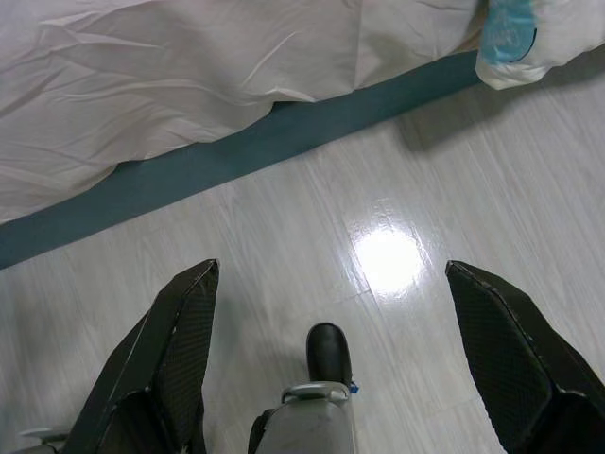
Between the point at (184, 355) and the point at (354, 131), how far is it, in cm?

66.7 centimeters

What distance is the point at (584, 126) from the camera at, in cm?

69.0 centimeters

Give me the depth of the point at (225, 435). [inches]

25.2 inches

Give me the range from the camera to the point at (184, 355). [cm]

8.0 centimeters

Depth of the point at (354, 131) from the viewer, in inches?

27.9 inches

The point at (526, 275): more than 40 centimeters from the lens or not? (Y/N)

Y

